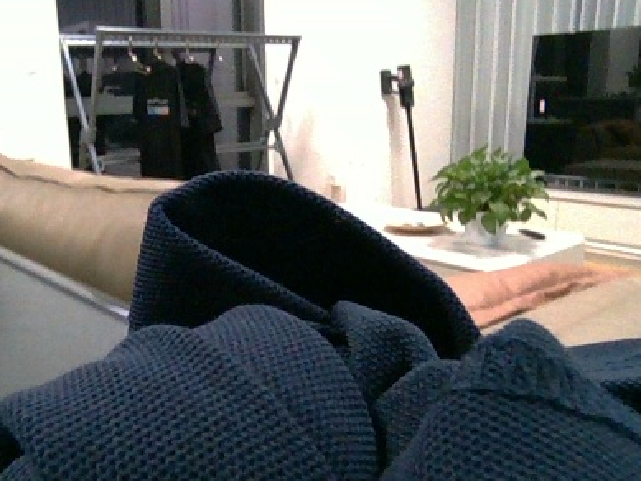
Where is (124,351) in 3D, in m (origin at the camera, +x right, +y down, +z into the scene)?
(-0.023, 0.013, 0.075)

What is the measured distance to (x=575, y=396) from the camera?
0.066 m

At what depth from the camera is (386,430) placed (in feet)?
0.256

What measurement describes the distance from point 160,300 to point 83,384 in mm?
37

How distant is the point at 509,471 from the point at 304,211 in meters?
0.061

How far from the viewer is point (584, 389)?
0.067 meters

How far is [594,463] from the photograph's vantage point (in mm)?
61

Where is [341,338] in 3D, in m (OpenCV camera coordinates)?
(0.003, 0.015, 0.098)

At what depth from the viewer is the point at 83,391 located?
0.223 feet

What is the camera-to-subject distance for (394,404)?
0.080 metres

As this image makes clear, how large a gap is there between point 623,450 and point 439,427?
0.017 meters

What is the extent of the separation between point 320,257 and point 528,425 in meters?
0.056

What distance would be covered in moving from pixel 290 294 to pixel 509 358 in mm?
42

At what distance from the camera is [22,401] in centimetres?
6.7

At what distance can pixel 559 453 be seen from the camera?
0.062m

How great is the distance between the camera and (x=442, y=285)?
0.114 m

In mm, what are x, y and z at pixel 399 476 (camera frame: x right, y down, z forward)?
(8, 24, 66)
